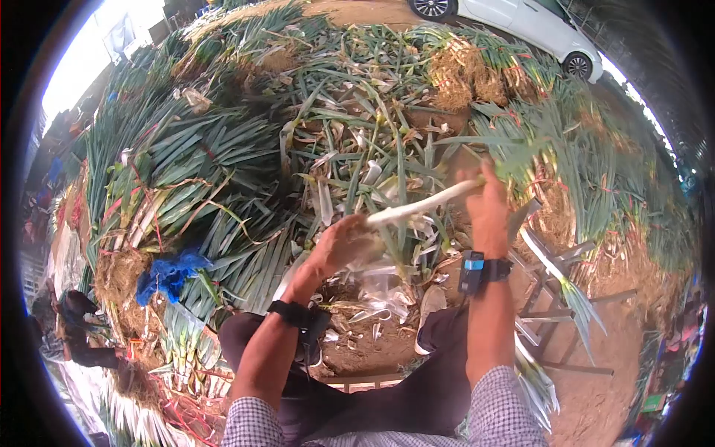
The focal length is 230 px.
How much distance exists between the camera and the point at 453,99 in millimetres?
1147

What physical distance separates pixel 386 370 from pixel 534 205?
0.78 meters

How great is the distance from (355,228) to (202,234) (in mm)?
555

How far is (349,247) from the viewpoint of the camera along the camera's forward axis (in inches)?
15.49

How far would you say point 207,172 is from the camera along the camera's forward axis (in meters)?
0.60

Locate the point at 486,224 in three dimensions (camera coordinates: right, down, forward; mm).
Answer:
(200, -11, 352)

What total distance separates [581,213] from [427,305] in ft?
2.85

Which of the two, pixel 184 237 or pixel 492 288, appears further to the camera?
pixel 184 237

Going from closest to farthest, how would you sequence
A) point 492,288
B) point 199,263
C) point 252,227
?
point 492,288 → point 199,263 → point 252,227

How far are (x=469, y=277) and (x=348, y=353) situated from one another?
0.61 meters

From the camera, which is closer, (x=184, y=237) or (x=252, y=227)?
(x=184, y=237)

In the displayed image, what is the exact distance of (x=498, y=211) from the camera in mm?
344

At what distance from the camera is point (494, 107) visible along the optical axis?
101.2 cm

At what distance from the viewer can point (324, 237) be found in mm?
393

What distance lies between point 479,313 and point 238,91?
148.1 cm

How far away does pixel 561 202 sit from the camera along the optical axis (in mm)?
741

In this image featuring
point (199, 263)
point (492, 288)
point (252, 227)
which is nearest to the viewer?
point (492, 288)

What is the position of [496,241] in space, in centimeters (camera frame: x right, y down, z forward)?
(21.3, 1.8, 33.8)

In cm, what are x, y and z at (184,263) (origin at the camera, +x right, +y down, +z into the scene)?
(-54.6, 9.7, 51.3)

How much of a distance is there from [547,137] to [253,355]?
137.7cm

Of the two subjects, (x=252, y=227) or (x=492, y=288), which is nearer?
(x=492, y=288)

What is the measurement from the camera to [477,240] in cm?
36.1

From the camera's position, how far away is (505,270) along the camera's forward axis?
0.33 metres
